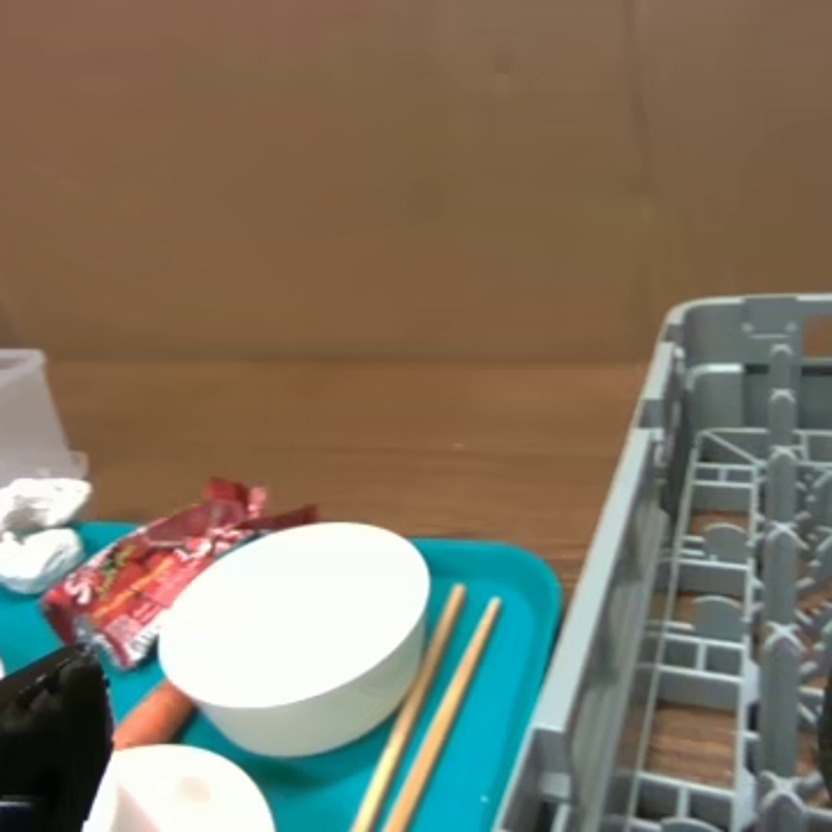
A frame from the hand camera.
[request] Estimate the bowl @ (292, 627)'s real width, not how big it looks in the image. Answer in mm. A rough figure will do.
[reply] 115 millimeters
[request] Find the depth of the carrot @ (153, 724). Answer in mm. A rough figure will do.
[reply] 322 millimeters
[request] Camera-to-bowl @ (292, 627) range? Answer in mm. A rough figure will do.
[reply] 336 millimeters
